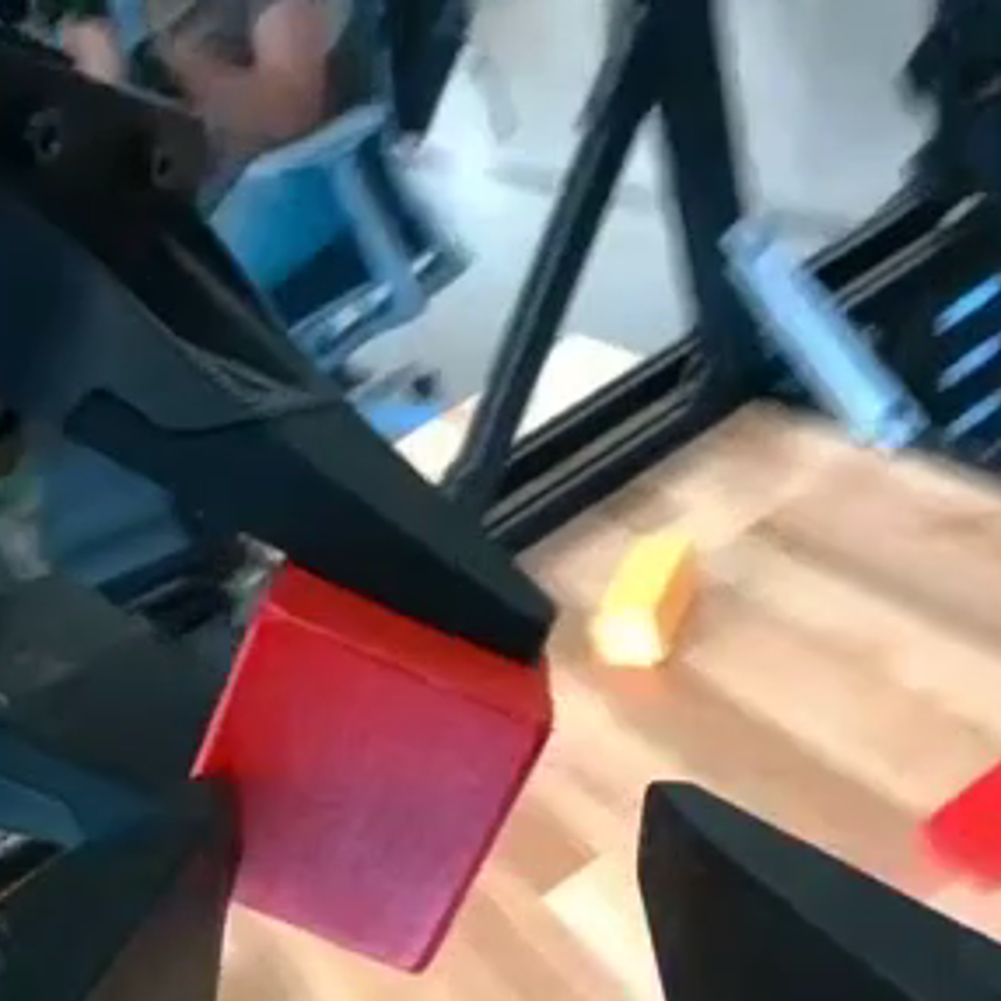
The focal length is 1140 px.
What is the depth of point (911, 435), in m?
0.609
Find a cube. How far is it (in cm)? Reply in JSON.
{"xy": [372, 768], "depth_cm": 11.5}
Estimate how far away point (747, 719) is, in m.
0.500
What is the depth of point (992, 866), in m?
0.400
